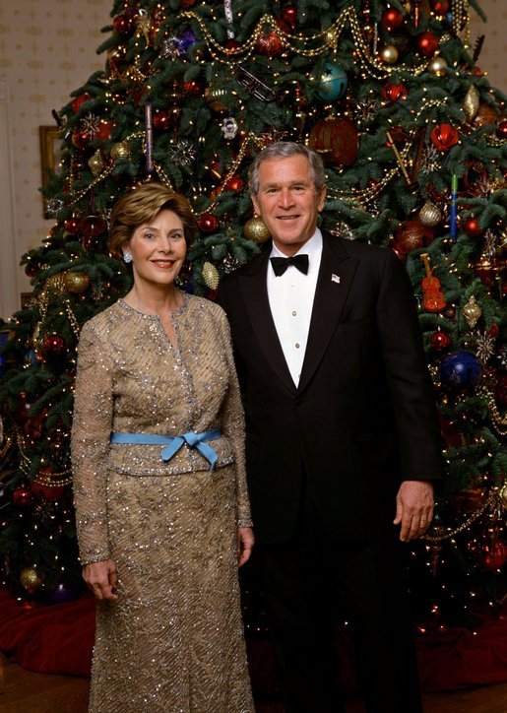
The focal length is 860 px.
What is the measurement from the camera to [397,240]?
3674 mm

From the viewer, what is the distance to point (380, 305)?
8.21ft

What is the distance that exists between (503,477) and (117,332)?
6.33 feet

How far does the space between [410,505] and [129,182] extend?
2152 millimetres

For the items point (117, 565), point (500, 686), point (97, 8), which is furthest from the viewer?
point (97, 8)

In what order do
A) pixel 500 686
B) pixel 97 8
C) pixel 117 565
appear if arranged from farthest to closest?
pixel 97 8 → pixel 500 686 → pixel 117 565

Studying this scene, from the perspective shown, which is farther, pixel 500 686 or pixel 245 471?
pixel 500 686

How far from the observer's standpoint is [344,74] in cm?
366

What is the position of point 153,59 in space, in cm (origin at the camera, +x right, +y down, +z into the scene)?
(-45, -134, 389)

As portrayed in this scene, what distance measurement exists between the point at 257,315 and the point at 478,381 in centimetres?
132

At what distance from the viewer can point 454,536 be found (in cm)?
375

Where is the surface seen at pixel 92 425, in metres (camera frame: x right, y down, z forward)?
(-0.44, 0.19, 2.36)

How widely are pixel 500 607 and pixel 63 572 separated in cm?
206

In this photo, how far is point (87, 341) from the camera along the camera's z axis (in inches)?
94.0

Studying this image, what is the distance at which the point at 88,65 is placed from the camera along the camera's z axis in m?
6.34

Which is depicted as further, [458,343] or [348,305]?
[458,343]

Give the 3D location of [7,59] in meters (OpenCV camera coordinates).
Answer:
(-1.78, -2.14, 6.21)

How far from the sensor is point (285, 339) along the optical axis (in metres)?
2.56

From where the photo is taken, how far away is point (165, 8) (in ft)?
12.3

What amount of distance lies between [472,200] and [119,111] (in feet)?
5.26

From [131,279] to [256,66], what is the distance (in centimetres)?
106

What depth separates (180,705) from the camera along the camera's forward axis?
2445 millimetres
